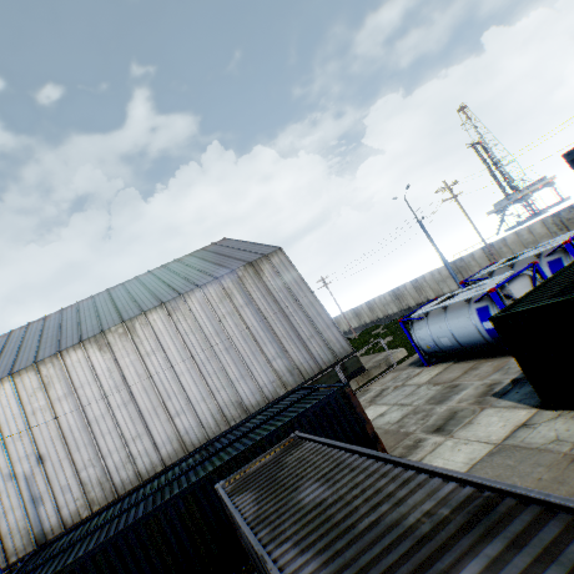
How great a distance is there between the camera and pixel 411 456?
13.6 metres

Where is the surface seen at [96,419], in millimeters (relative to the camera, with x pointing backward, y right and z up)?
(-23551, -11580, -8076)

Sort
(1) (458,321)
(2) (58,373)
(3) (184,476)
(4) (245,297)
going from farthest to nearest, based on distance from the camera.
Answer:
(4) (245,297), (2) (58,373), (1) (458,321), (3) (184,476)

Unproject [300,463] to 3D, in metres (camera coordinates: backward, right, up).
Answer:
(-8.96, 0.25, -3.92)

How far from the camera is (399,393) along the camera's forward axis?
20925 mm

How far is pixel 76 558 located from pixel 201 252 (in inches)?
1220

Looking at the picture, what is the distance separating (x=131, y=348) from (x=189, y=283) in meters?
6.70

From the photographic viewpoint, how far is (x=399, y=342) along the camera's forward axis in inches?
1363

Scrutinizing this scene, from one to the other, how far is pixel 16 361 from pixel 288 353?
1839 centimetres

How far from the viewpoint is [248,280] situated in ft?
97.6

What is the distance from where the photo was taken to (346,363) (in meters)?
28.2

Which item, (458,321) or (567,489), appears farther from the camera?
(458,321)

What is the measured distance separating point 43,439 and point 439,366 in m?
22.8

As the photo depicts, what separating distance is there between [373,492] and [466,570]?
7.56 ft

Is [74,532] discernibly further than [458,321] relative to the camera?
No

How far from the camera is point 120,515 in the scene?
13.0m

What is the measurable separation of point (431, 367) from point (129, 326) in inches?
751

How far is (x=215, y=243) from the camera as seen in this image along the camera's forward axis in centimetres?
4113

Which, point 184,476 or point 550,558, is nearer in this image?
point 550,558

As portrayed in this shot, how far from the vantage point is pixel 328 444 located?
8.93 m

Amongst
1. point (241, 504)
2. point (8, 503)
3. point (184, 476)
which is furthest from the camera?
point (8, 503)

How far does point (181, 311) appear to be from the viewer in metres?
27.6

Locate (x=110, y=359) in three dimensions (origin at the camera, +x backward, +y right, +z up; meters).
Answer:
(-25.26, -11.54, -4.78)
